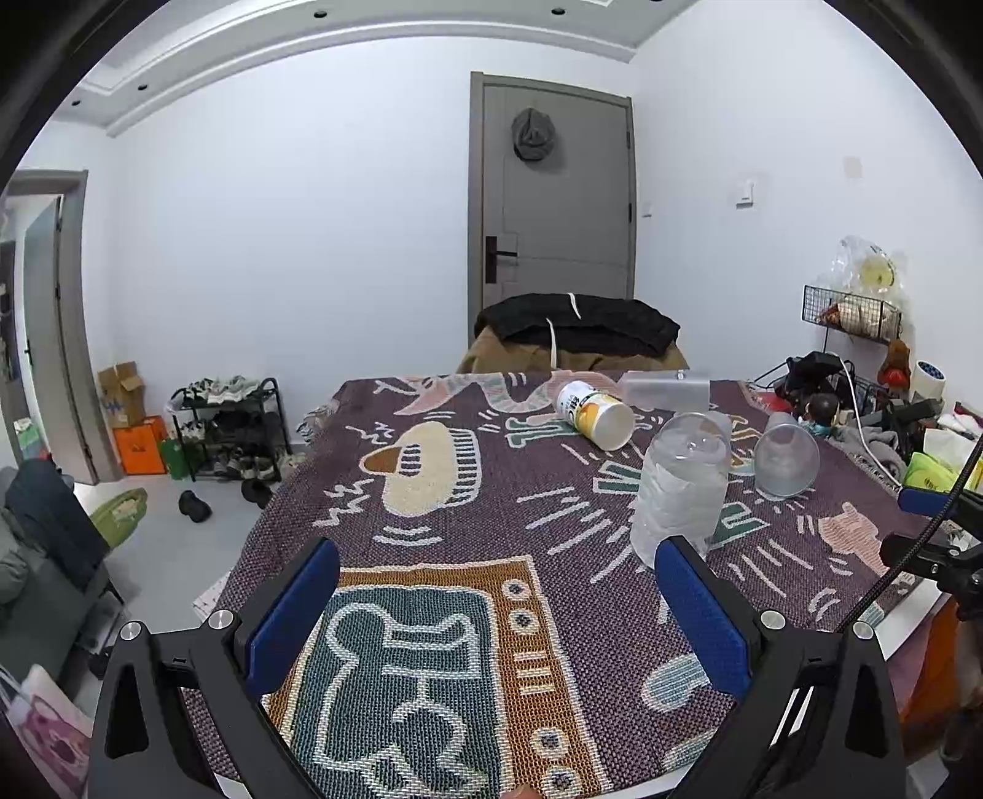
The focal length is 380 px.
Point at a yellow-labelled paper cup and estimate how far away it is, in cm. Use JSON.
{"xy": [602, 417], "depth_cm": 44.6}
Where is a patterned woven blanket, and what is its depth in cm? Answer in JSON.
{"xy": [496, 641], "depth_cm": 21.5}
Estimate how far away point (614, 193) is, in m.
1.665
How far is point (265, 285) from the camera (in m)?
1.576
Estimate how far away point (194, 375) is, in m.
1.659
